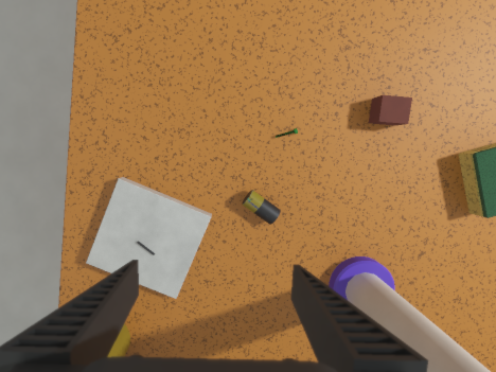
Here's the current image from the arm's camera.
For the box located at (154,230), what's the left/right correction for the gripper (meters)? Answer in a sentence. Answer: The left/right displacement of the box located at (154,230) relative to the tool tip is 0.091 m to the left.
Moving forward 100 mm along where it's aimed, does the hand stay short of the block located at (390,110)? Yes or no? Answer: yes
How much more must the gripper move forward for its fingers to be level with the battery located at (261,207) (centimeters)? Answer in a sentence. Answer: Only counting the approach direction, the battery located at (261,207) is forward of the fingertip plane by 27.6 cm.
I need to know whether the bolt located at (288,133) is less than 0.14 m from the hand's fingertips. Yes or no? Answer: no
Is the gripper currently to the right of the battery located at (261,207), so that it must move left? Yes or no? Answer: no
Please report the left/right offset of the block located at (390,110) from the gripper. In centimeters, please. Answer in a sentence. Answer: To be in line with the block located at (390,110), the fingertips should slide 22.7 cm to the right.
